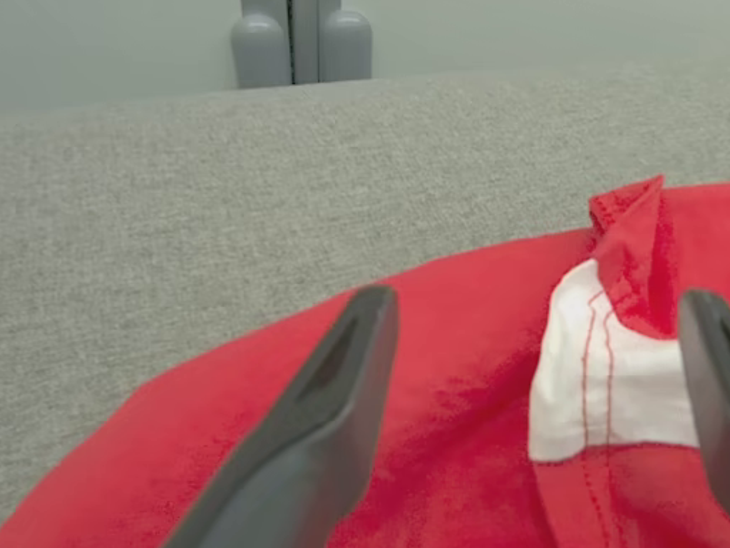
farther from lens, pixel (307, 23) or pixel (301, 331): pixel (307, 23)
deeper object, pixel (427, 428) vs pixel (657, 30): pixel (657, 30)
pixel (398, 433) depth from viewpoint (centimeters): 14.4
